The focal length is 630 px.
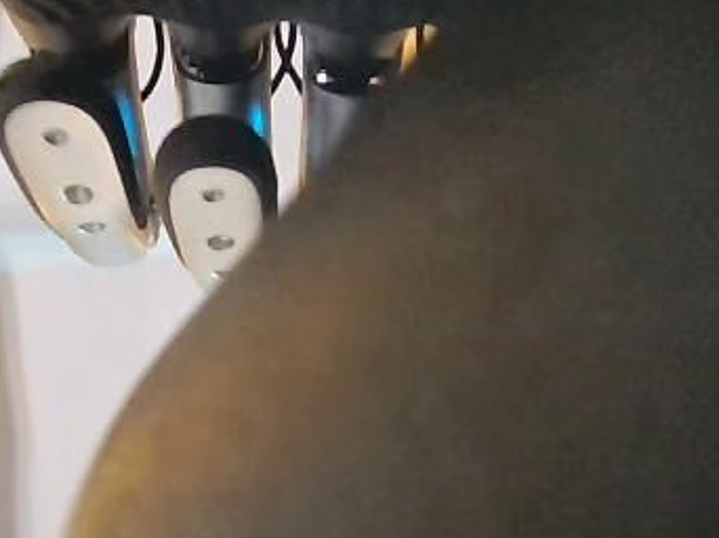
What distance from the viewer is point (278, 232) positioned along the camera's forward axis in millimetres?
63

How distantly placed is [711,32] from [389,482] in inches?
1.42

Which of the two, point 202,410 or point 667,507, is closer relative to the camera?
point 667,507

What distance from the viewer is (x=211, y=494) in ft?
0.171

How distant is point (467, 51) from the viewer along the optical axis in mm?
56

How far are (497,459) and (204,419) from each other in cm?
2.7

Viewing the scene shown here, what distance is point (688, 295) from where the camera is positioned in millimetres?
41

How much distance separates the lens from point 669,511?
0.121 feet

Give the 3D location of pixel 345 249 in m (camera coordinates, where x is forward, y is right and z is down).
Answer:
(0.055, -0.001, -0.002)

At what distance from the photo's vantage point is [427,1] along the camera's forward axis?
0.062 meters

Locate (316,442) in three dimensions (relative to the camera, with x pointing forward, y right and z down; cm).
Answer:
(4.9, -0.3, 1.3)

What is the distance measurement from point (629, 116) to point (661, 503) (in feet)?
0.082

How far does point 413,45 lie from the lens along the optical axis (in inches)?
3.15

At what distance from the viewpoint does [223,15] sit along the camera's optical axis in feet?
0.266

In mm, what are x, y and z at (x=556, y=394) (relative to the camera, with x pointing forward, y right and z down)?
(42, 12, 8)

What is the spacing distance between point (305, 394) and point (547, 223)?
2.2 cm

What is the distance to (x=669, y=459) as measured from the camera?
1.49 inches
